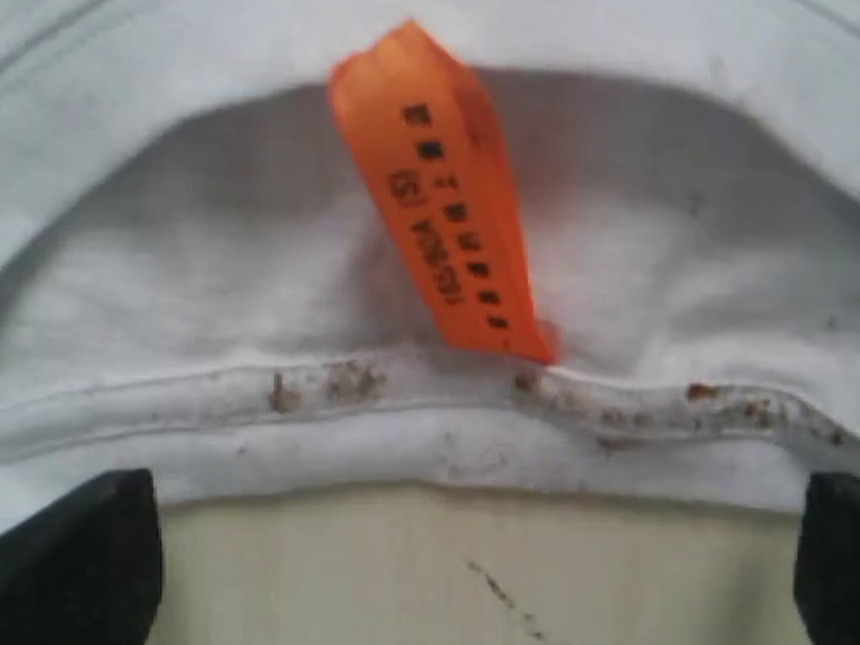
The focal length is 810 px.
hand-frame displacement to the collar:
left: 0.6 cm, then up: 1.2 cm, then forward: 1.3 cm
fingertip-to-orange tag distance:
5.0 cm
